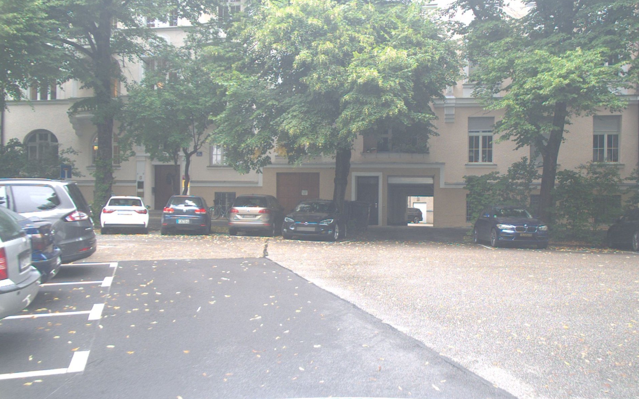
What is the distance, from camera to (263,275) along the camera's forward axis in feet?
33.5

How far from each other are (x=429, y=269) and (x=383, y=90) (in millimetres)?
7263

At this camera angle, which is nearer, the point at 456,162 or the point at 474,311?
the point at 474,311

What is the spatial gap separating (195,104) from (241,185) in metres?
9.42

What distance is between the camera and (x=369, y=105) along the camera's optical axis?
16484 millimetres

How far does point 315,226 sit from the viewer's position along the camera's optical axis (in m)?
18.6

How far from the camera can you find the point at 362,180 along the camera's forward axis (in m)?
31.3

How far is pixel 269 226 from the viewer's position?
20489mm

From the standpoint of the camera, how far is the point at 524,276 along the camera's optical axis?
1044 cm

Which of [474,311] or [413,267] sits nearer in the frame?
[474,311]

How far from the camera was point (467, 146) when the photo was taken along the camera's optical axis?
34.5m

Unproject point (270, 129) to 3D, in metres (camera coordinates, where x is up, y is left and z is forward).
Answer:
(2.38, 1.75, 19.34)

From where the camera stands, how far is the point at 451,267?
1149 centimetres

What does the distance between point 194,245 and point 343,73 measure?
6938 millimetres

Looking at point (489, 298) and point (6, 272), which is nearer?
point (6, 272)

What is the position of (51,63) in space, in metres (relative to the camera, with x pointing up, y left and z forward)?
(4.70, 9.68, 19.71)

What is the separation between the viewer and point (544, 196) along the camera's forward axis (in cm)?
2221

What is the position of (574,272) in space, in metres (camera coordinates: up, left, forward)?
(-1.42, -5.18, 10.96)

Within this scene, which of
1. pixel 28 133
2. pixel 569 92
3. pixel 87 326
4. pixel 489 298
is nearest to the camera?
pixel 87 326

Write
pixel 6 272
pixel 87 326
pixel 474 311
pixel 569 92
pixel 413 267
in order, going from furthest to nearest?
pixel 569 92 → pixel 413 267 → pixel 474 311 → pixel 87 326 → pixel 6 272

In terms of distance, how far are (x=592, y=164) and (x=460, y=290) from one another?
72.7ft

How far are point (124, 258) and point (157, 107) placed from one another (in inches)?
381

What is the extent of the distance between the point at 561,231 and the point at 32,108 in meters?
27.9
